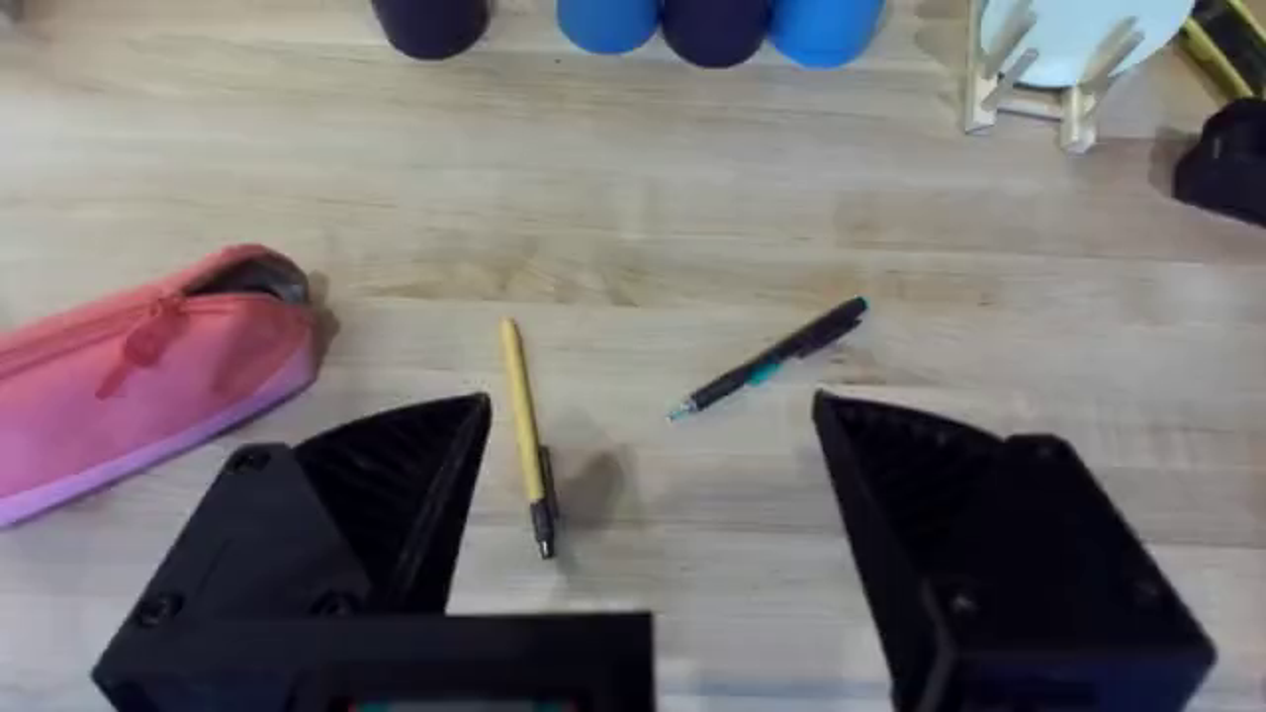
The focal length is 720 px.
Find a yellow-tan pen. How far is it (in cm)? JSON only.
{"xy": [525, 424], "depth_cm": 43.1}
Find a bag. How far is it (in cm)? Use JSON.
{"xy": [139, 376], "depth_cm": 36.1}
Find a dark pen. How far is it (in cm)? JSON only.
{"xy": [766, 360], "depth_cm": 44.5}
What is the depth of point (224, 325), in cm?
36.6
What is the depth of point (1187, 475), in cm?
44.2
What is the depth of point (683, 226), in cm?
47.4
